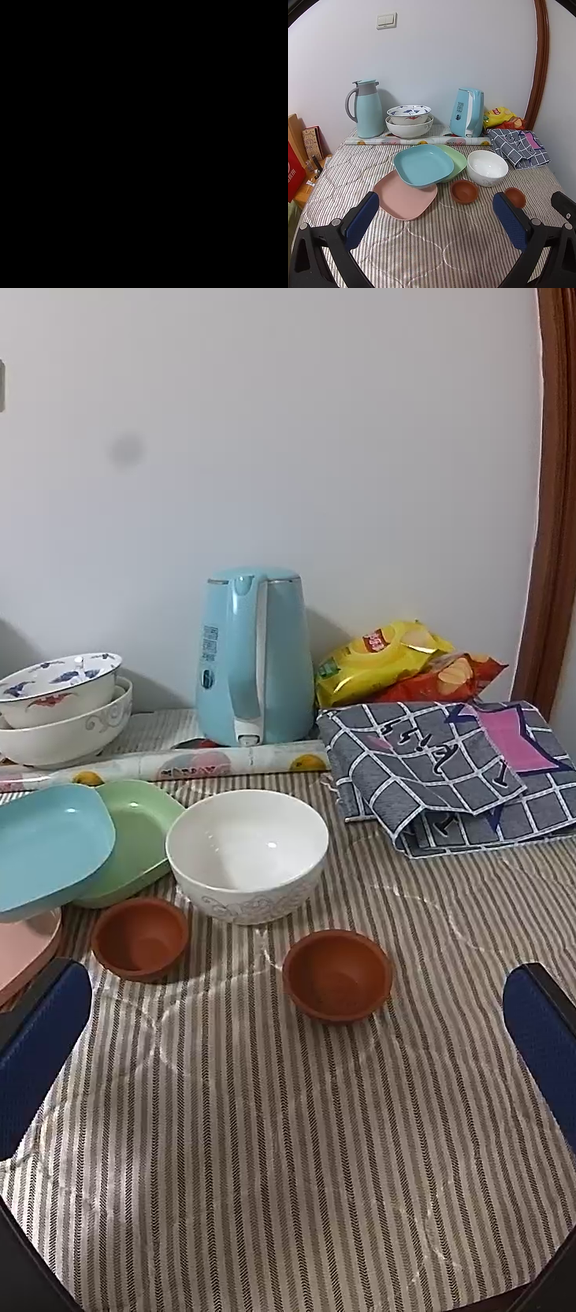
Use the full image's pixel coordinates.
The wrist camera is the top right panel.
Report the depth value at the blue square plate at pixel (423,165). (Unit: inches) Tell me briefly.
Estimated at 14.5in.
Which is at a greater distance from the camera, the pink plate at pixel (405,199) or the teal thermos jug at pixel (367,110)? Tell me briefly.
The teal thermos jug sits farther back.
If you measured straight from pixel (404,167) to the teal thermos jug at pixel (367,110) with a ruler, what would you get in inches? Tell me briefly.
Looks like 11.6in.
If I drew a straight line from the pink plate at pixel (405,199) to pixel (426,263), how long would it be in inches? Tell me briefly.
roughly 6.4in
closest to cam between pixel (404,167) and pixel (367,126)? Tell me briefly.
Pixel (404,167) is the nearer one.
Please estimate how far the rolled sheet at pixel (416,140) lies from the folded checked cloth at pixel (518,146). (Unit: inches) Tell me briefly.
That's roughly 16.0in.
